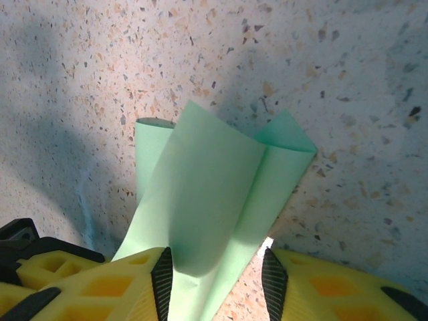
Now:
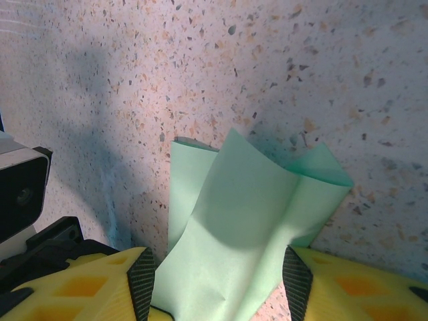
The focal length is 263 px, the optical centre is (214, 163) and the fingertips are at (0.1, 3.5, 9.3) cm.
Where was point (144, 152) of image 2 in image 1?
[107, 138]
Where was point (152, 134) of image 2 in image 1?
[112, 117]
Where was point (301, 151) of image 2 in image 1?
[262, 117]
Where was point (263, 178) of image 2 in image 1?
[226, 149]
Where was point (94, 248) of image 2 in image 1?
[51, 246]
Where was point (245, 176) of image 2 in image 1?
[208, 149]
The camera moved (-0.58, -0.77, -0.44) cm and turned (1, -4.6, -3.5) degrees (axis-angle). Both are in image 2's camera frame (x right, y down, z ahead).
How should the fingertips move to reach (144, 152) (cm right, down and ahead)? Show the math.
Same point in image 1: (107, 138)
Lens distortion: small
Corrected for the turn = (107, 138) rotated by (-1, 4.6, 3.5) degrees = (133, 138)
Disparity in y = 138 − 152 = -14 px
Pixels from centre = 138 − 163 = -25 px
Depth = (focal length × move down − pixels from centre × move ahead) ÷ disparity = (263 × (-0.77) − (-25) × (-0.44)) ÷ (-14) = (-202.51 − 11) ÷ (-14) = -213.51 ÷ (-14) = 15.3 cm
Right of the camera = (x − centre x) × depth ÷ focal length = (144 − 214) × 15.3 ÷ 263 = -4.1 cm
Down from the camera = (y − centre y) × depth ÷ focal length = (152 − 163) × 15.3 ÷ 263 = -0.6 cm
From the fingertips = (right, down, depth) − fingertips = (-4.1, -0.6, 15.3) − (0.1, 3.5, 9.3) = (-4.2, -4.1, 6.0) cm
Between the fingers? no
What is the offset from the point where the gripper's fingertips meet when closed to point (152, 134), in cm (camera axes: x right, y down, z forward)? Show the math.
Same point in image 1: (112, 117)
Lens distortion: small
Corrected for the turn = (112, 117) rotated by (-1, 4.6, 3.5) degrees = (139, 118)
Disparity in y = 118 − 134 = -16 px
Pixels from centre = 118 − 163 = -45 px
Depth = (focal length × move down − pixels from centre × move ahead) ÷ disparity = (263 × (-0.77) − (-45) × (-0.44)) ÷ (-16) = (-202.51 − 19.8) ÷ (-16) = -222.31 ÷ (-16) = 13.9 cm
Right of the camera = (x − centre x) × depth ÷ focal length = (152 − 214) × 13.9 ÷ 263 = -3.3 cm
Down from the camera = (y − centre y) × depth ÷ focal length = (134 − 163) × 13.9 ÷ 263 = -1.5 cm
From the fingertips = (right, down, depth) − fingertips = (-3.3, -1.5, 13.9) − (0.1, 3.5, 9.3) = (-3.4, -5.0, 4.6) cm
Between the fingers? no
